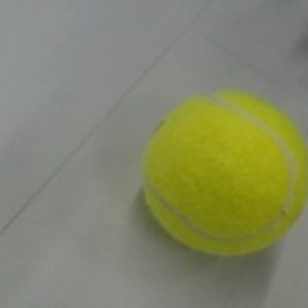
> From this vantage point, how far off is the ball seen at x=223, y=172 (centimeters)? Roughly is fine.
18 cm
> the depth at the spot at pixel x=207, y=51 (centimeters)? Roughly is fine.
31 cm
> The spot at pixel x=295, y=253 is less than 30 cm from camera, true? (yes/no)
yes
